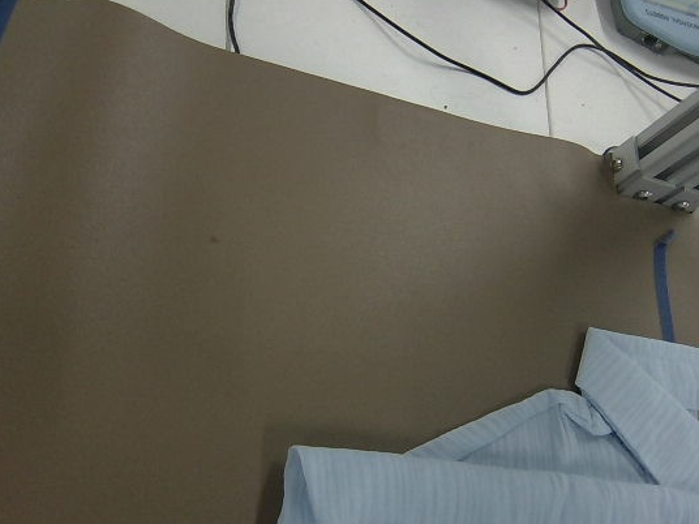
> For my depth test, please say which of pixel (x=344, y=138) and pixel (x=50, y=331) is the farther object.
I'd go with pixel (x=344, y=138).
> how much farther is pixel (x=618, y=273) compared to pixel (x=77, y=280)
Answer in millimetres.
103 millimetres behind.
> What depth would a depth sensor at the camera report for pixel (x=106, y=312)? Answer in millimetres.
Its depth is about 266 millimetres.
> Is pixel (x=228, y=507) less than 140 millimetres out from the lens?
No
> Can you tell how far pixel (x=107, y=177) is from the camera? Answer in millimetres.
291 millimetres or so.
> What's the straight distance from pixel (x=50, y=331) over to pixel (x=106, y=312)? Answer in millimetres.
Just about 23 millimetres.
> How far from pixel (x=618, y=273) is pixel (x=344, y=138)? Answer in millimetres.
Around 188 millimetres.
